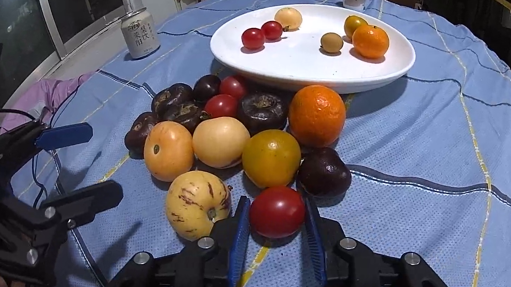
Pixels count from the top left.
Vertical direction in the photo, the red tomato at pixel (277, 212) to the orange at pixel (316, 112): up.
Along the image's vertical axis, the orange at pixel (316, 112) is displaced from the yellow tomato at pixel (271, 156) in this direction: up.
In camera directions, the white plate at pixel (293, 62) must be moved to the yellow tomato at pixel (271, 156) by 2.1 cm to the left, 10.3 cm down and 11.2 cm back.
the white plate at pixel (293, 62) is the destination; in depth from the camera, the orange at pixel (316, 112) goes farther
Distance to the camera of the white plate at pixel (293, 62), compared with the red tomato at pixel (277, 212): farther.
